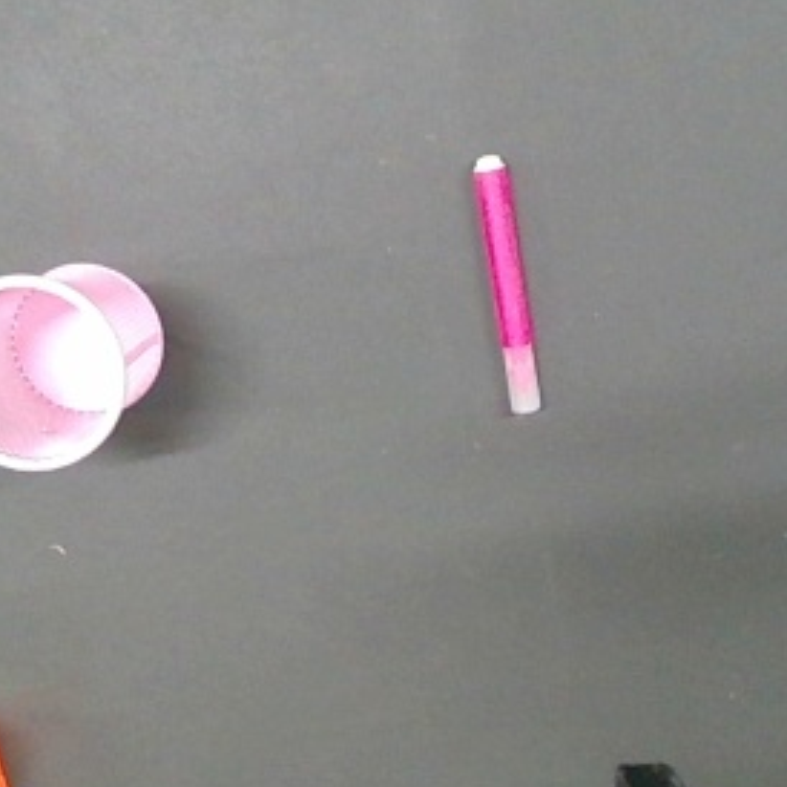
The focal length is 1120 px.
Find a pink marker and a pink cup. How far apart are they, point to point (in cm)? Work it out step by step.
Pink marker: pixel (492, 185), depth ≈ 55.9 cm
Pink cup: pixel (41, 357), depth ≈ 59.0 cm
Gap in the image plane ≈ 25.0 cm
Depth gap = 59.0 - 55.9 = 3.1 cm
Straight-line distance = sqrt(gap in the image plane^2 + depth gap^2) = sqrt(25.0^2 + 3.1^2) = 25.2 cm
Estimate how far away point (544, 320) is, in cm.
58.1
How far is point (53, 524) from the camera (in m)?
0.620
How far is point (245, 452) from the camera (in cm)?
60.5
